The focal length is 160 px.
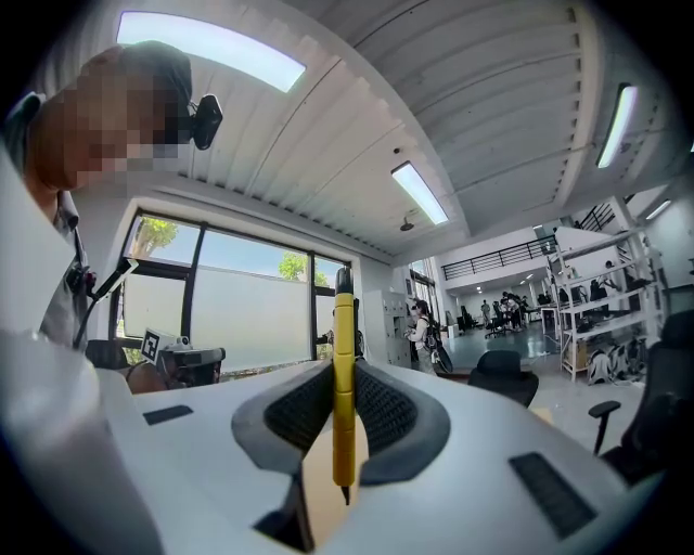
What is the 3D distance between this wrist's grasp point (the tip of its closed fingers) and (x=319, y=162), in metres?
1.89

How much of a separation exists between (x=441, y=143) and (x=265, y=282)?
2733 millimetres

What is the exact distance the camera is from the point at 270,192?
1.81m

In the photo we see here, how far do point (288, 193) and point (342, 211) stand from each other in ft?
2.63

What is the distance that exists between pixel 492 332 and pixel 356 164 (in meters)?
6.02

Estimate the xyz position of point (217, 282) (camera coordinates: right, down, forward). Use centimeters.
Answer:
(-161.9, 3.4, 176.9)

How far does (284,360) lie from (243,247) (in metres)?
1.72

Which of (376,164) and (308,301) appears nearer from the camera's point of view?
(376,164)

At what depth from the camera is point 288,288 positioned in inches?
97.00

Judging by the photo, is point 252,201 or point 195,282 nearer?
point 195,282

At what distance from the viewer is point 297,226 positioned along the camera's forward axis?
7.422ft

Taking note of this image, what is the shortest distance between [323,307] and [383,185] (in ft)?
6.77

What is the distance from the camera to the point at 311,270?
2.75 meters

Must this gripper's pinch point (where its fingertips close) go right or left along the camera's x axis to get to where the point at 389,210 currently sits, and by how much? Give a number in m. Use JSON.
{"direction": "right", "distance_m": 0.674}

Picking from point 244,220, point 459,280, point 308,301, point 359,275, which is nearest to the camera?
point 244,220

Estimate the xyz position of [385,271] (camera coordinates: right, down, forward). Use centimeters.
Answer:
(94.5, -19.2, 384.1)

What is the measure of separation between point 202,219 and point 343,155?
186.2cm

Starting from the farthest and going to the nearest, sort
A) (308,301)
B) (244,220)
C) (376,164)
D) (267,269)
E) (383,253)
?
1. (383,253)
2. (308,301)
3. (267,269)
4. (244,220)
5. (376,164)

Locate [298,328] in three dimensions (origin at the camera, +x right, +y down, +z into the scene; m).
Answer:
(-0.723, 0.761, 2.422)

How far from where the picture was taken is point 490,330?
4.43 m

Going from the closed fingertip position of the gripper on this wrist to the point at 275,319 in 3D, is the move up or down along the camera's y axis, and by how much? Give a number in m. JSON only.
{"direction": "down", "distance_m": 0.516}

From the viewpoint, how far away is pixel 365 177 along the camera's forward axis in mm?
1708

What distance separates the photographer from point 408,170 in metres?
1.23

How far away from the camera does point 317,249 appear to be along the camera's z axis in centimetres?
280.8

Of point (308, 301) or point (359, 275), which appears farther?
point (359, 275)

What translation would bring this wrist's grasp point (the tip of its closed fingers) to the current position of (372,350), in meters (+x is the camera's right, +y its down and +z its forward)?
(0.471, 1.184, 2.602)

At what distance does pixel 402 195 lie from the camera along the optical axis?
2007mm
